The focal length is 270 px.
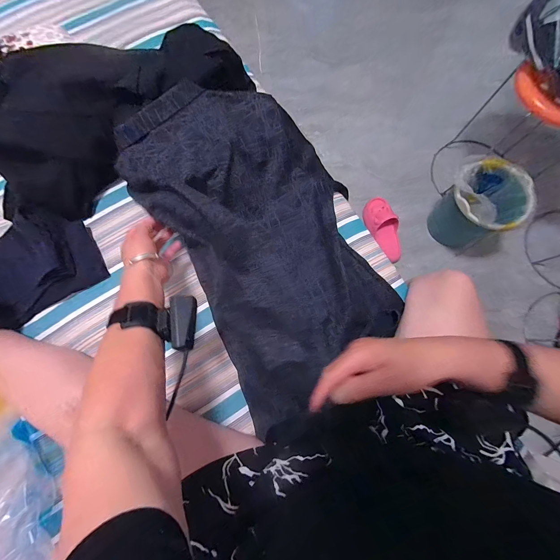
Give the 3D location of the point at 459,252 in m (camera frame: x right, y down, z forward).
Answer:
(0.707, -0.109, 1.069)

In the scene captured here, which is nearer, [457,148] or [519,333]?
[519,333]

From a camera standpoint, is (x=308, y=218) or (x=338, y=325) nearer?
(x=338, y=325)

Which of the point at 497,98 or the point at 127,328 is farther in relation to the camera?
the point at 497,98

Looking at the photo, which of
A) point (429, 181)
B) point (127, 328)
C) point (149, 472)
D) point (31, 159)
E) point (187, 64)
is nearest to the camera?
point (149, 472)

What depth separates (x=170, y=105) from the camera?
482mm

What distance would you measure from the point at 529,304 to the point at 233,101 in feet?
4.341

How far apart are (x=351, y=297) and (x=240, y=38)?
5.862 ft

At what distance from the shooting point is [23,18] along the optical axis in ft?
2.354

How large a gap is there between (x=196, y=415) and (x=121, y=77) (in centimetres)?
62.3

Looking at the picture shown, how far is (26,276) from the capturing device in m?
0.523

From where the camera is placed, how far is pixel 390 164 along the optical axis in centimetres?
122.1

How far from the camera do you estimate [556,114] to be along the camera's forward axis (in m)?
0.786

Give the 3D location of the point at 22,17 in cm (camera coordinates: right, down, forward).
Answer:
(-68.4, -69.7, 71.9)

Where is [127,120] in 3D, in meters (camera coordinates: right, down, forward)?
(-0.266, -0.280, 0.475)

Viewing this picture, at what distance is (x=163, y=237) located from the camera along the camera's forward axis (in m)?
0.491

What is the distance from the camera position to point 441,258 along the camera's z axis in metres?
1.115

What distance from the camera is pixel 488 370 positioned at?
0.845ft

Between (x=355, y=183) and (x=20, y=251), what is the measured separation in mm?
1155

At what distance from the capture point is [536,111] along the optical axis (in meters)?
0.811

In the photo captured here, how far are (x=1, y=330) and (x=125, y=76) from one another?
515mm

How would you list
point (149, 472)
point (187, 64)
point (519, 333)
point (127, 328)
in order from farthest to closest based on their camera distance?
point (519, 333)
point (187, 64)
point (127, 328)
point (149, 472)

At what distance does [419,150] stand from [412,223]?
414mm
